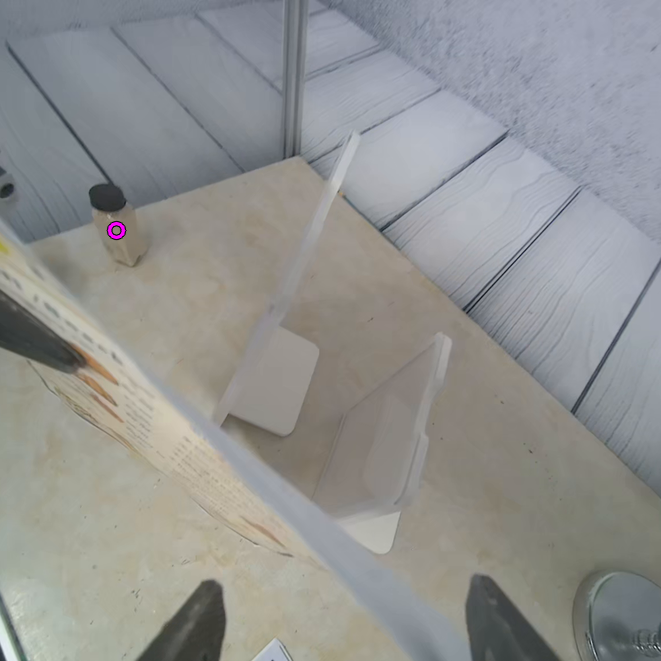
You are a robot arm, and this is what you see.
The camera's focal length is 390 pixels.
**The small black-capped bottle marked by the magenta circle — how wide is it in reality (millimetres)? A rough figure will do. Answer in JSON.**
{"estimate_mm": 60}

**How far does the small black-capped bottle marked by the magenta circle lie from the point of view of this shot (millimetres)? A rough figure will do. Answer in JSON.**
{"estimate_mm": 539}

